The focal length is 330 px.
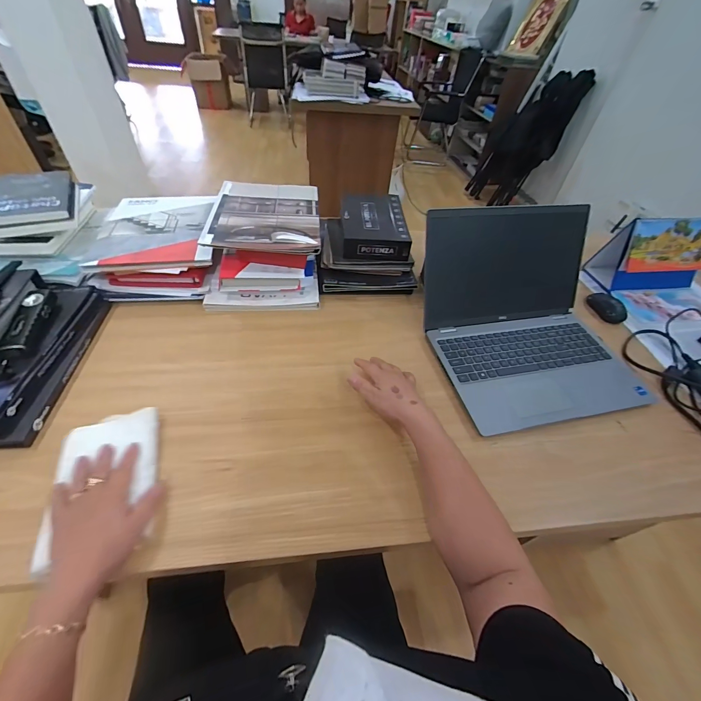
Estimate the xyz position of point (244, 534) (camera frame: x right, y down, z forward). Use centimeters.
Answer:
(-13.2, 22.8, 41.5)

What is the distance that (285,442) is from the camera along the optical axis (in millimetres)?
491

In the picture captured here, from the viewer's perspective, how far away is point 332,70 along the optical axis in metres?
1.804

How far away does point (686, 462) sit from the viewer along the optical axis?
0.642m

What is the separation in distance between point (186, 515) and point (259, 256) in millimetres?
470

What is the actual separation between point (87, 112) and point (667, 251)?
2.410 metres

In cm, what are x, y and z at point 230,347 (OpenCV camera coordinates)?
(-21.9, -0.5, 61.2)

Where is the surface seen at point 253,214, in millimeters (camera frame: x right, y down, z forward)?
(-200, -281, 691)

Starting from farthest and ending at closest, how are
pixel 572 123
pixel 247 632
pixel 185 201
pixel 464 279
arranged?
pixel 572 123 > pixel 247 632 > pixel 185 201 > pixel 464 279

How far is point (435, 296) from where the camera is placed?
66.3cm

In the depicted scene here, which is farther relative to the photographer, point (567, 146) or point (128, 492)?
point (567, 146)

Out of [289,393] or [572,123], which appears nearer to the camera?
[289,393]

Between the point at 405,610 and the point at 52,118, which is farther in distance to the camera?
the point at 52,118

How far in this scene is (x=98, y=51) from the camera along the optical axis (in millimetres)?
1617

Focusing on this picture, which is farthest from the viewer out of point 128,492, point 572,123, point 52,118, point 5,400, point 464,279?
point 572,123

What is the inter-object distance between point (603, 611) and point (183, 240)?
61.05 inches

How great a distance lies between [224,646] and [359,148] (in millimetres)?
2522

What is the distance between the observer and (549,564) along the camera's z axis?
107.9 cm

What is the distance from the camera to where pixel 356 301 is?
29.29 inches

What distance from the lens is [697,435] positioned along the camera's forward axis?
60.3cm

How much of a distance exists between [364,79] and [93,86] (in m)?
1.364

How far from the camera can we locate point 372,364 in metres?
0.549

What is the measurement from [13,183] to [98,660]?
43.34 inches
